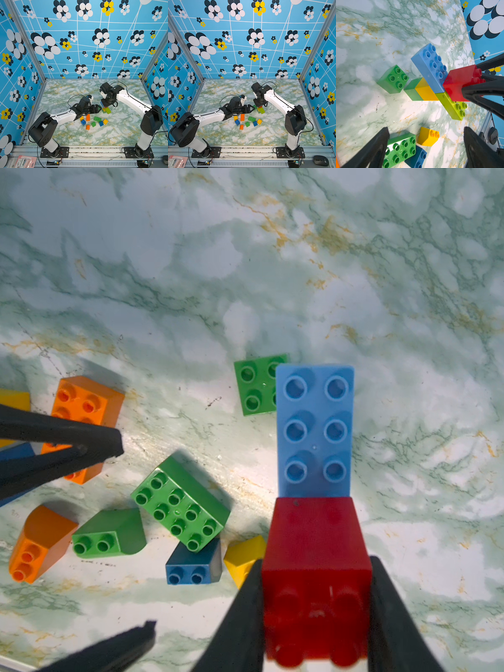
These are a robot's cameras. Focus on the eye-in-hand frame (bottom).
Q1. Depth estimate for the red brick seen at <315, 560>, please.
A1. It's about 0.080 meters away.

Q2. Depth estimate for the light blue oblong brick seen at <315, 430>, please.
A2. It's about 0.113 meters away.

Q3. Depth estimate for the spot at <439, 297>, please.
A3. It's about 0.176 meters away.

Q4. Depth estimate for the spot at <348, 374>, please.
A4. It's about 0.107 meters away.

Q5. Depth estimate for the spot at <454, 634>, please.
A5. It's about 0.233 meters away.

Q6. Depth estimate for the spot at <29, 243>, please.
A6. It's about 0.213 meters away.

